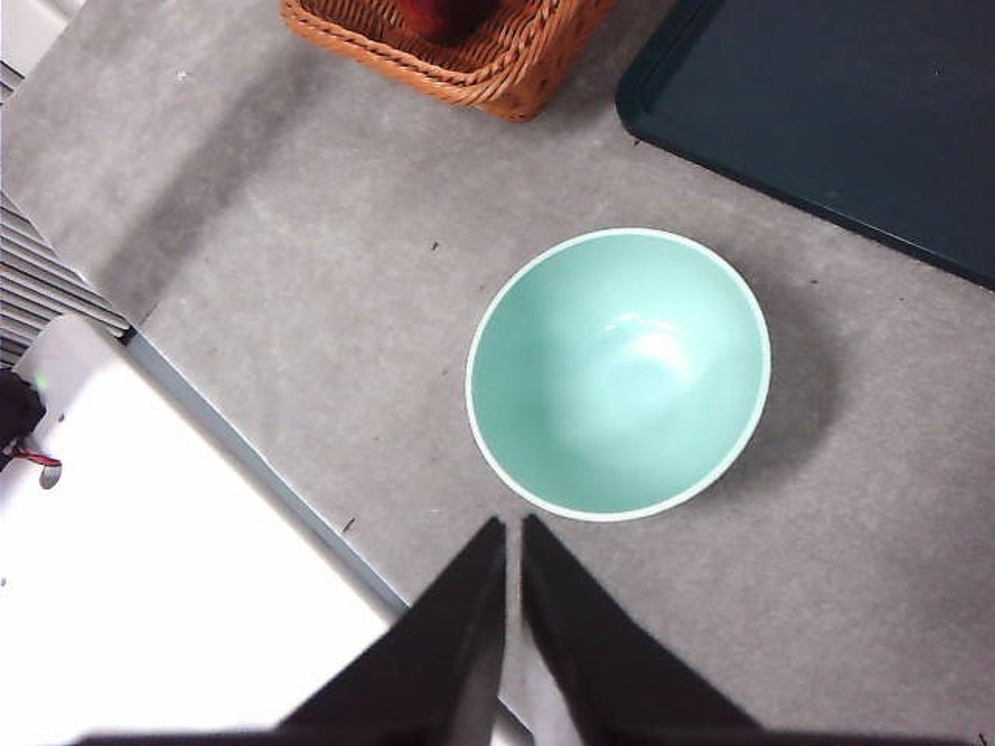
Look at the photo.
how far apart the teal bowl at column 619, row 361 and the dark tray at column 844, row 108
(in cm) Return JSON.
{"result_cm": 15.5}
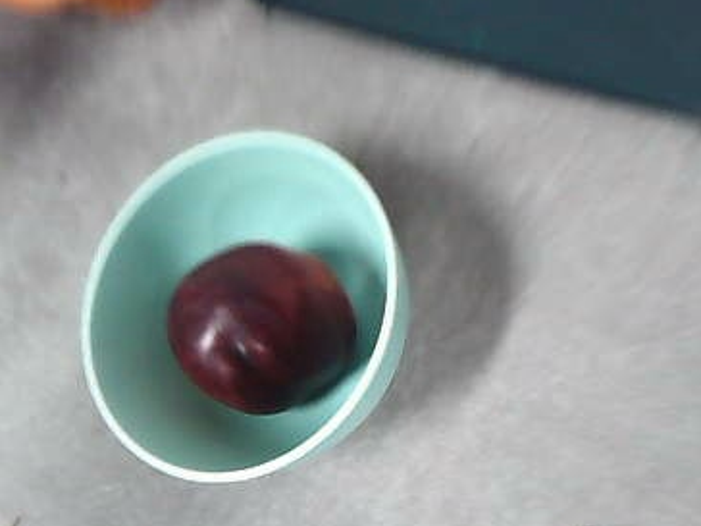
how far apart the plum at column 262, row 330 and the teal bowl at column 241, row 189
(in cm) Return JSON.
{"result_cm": 7.5}
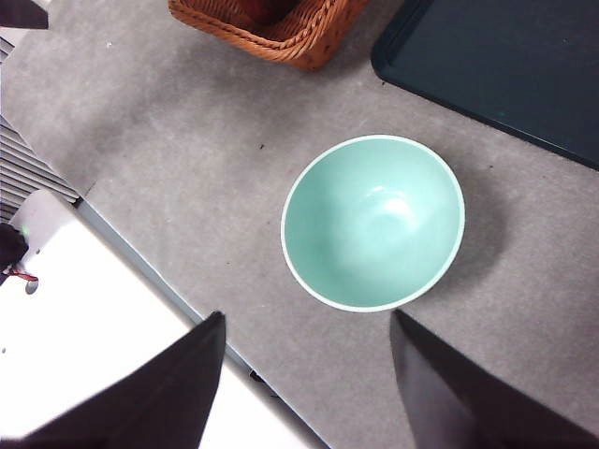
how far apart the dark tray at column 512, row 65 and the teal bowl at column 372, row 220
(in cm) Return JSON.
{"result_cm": 15.7}
